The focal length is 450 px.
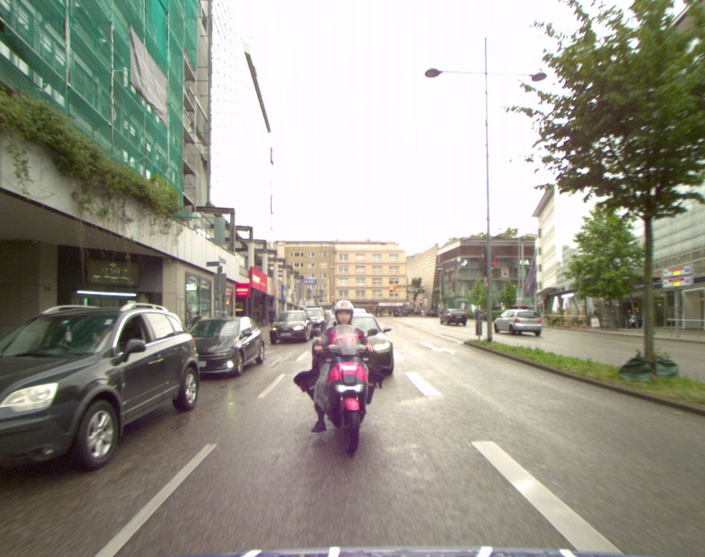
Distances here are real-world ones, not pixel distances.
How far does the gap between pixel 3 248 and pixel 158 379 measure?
1398cm

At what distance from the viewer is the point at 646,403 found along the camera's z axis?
6.88 m

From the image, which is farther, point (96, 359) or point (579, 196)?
point (579, 196)

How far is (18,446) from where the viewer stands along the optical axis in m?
3.56

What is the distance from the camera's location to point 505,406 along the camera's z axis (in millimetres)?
7392

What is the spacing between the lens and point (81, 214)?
12.5 meters

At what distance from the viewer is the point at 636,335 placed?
2668 centimetres

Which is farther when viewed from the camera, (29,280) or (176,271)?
(176,271)

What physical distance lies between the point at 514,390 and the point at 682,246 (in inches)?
1462

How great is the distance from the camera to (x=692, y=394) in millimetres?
7281

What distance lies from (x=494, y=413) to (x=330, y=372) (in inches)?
112

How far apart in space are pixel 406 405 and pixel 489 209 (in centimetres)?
1149

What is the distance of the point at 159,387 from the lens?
5993 mm

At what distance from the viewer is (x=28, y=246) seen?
1558cm

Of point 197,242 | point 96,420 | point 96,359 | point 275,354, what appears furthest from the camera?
point 197,242

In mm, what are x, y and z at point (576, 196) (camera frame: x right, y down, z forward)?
(4694, -1664, 9924)

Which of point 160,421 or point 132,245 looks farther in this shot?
point 132,245

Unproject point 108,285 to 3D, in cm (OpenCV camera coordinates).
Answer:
(-958, 33, 1720)

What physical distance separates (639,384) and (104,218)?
46.5 feet

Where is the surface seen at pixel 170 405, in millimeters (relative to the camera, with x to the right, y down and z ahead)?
(-2627, 1835, 6183)

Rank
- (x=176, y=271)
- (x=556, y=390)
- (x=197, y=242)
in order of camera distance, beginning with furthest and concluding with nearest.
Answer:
(x=197, y=242)
(x=176, y=271)
(x=556, y=390)

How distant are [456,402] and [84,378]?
578 cm

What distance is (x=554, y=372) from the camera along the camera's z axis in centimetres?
1040
